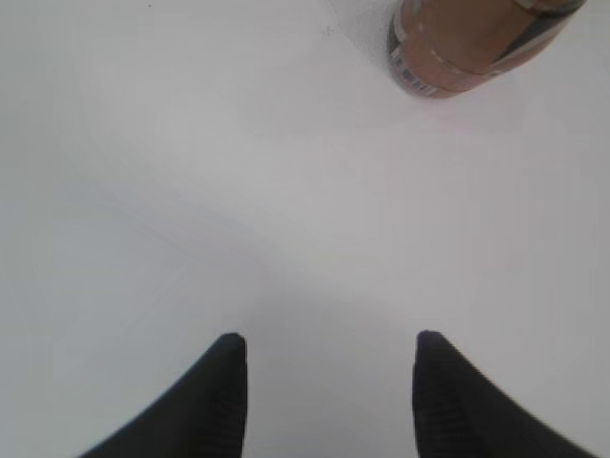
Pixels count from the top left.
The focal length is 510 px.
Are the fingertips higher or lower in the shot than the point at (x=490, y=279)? lower
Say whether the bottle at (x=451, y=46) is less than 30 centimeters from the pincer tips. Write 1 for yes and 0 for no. 1
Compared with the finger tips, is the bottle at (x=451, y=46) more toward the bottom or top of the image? top
